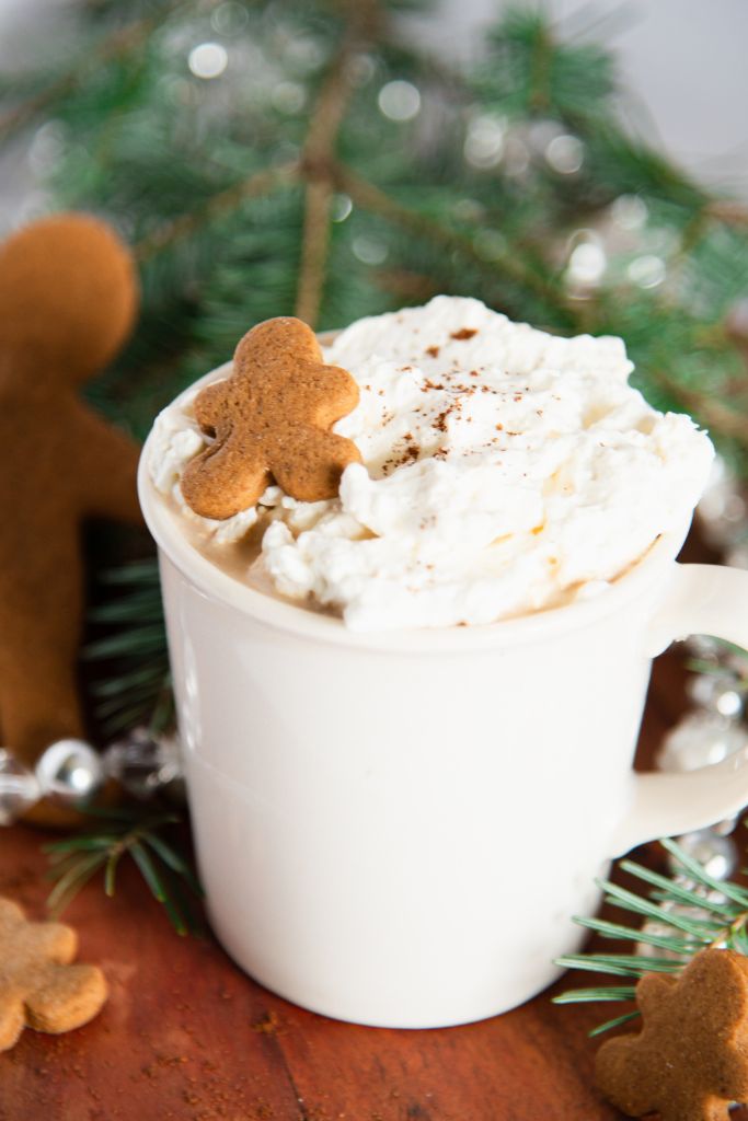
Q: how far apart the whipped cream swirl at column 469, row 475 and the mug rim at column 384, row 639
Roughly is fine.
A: 29 mm
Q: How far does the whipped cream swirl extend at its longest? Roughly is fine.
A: 82 mm
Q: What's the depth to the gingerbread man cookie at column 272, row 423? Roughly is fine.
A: 298 mm
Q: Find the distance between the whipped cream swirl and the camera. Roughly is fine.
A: 285 mm
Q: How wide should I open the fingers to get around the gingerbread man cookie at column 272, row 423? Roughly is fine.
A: 27 mm
